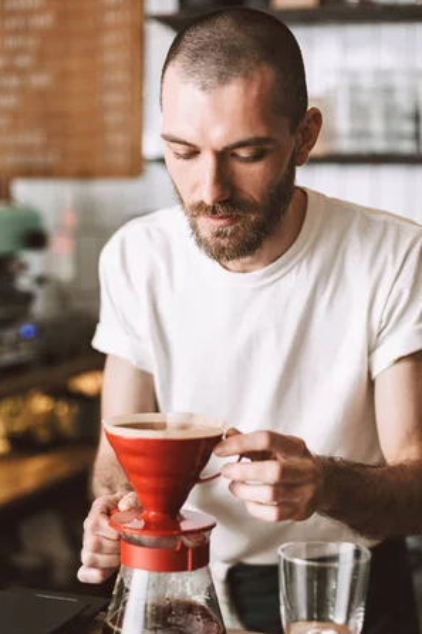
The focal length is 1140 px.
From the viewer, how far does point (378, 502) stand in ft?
5.23

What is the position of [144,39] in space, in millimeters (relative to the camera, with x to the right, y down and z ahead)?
(-251, -1043, 4317)

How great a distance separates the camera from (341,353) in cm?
189

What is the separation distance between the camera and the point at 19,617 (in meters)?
1.52

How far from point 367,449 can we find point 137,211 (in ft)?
8.63

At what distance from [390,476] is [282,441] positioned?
14.1 inches

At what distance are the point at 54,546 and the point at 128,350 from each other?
1.96m

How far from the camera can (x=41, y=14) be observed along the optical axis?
176 inches

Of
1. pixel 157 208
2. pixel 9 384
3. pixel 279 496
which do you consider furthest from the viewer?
pixel 157 208

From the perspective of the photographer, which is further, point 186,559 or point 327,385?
point 327,385

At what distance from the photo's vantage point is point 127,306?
200 centimetres

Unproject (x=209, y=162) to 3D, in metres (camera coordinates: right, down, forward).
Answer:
(0.00, -0.22, 1.66)

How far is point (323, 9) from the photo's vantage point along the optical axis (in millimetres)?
3795

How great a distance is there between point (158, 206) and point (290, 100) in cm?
267

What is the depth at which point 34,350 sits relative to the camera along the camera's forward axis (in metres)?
3.95

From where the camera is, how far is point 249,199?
1708 millimetres

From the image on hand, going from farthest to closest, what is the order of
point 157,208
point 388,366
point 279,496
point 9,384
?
1. point 157,208
2. point 9,384
3. point 388,366
4. point 279,496

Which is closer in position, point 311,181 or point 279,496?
point 279,496

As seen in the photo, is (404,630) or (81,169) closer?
(404,630)

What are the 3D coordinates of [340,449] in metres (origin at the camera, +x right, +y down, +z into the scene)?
(0.22, 0.22, 1.90)

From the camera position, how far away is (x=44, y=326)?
13.4 ft

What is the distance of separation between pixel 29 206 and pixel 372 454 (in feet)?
9.39

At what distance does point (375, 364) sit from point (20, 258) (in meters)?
2.68
